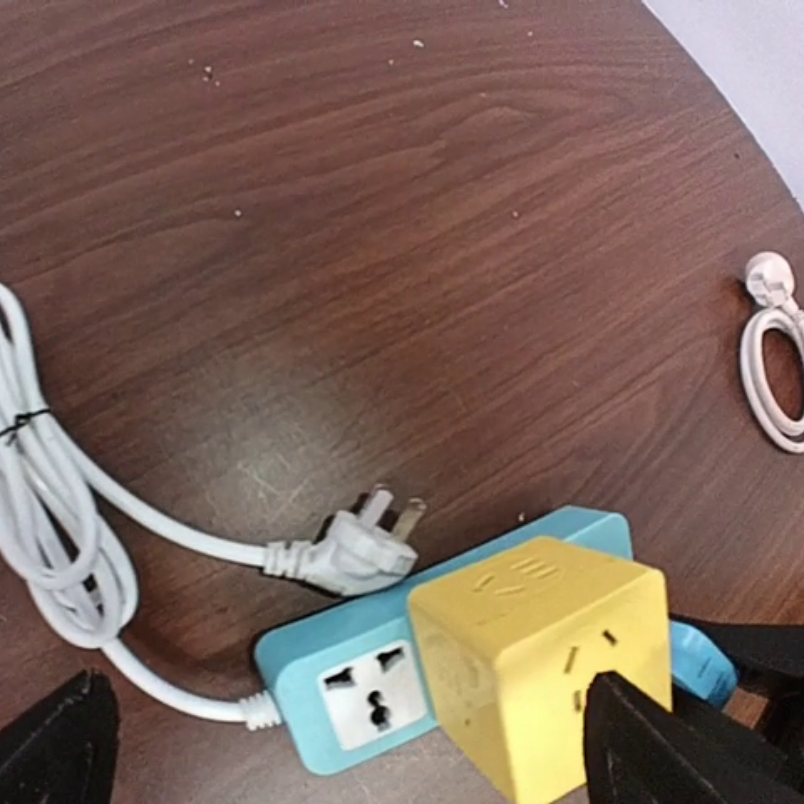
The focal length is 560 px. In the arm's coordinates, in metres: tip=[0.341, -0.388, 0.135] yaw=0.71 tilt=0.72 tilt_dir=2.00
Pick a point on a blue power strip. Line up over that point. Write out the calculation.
Blue power strip: at (305, 649)
Where the gripper would land: (285, 644)
Offset right in the image ≈ 0.006 m
Offset up in the image ≈ -0.001 m
Image right, in the arm's axes = (cos(yaw), sin(yaw)) = (cos(0.71), sin(0.71)) = (0.758, 0.652)
Image up, in the arm's axes = (-sin(yaw), cos(yaw)) = (-0.652, 0.758)
Move = offset right · image right + offset up · image up = 0.006 · (0.758, 0.652) + (-0.001) · (-0.652, 0.758) = (0.005, 0.003) m
Target = tip + move = (0.341, -0.388) + (0.005, 0.003) = (0.346, -0.385) m
Length of the move = √(0.005² + 0.003²) = 0.006 m
Already lined up (within 0.02 m)? 0.006 < 0.02, so yes
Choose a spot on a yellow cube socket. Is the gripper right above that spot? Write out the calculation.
Yellow cube socket: at (518, 670)
Where the gripper would land: (285, 644)
Offset right in the image ≈ 0.045 m
Offset up in the image ≈ 0.001 m
Image right, in the arm's axes = (cos(yaw), sin(yaw)) = (cos(0.71), sin(0.71)) = (0.758, 0.652)
Image up, in the arm's axes = (-sin(yaw), cos(yaw)) = (-0.652, 0.758)
Move = offset right · image right + offset up · image up = 0.045 · (0.758, 0.652) + 0.001 · (-0.652, 0.758) = (0.033, 0.030) m
Target = tip + move = (0.341, -0.388) + (0.033, 0.030) = (0.374, -0.358) m
Length of the move = √(0.033² + 0.030²) = 0.045 m
Lined up (within 0.02 m)? 0.045 ≥ 0.02, so no
